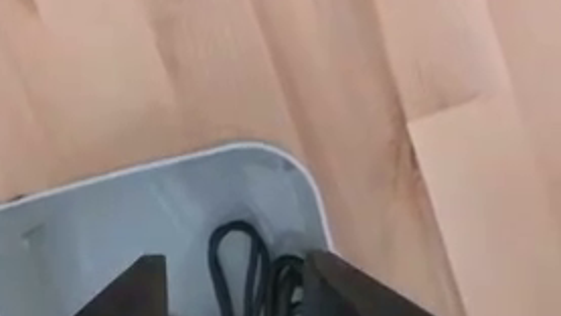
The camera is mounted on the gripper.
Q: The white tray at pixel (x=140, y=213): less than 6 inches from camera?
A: no
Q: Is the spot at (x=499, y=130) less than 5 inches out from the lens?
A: no
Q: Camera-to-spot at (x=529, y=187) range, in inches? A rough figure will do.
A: 12 inches
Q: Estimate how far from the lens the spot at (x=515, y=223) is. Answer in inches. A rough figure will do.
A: 12 inches
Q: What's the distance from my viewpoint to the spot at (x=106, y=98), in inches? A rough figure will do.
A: 12 inches
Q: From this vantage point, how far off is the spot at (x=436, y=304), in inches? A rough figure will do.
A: 12 inches
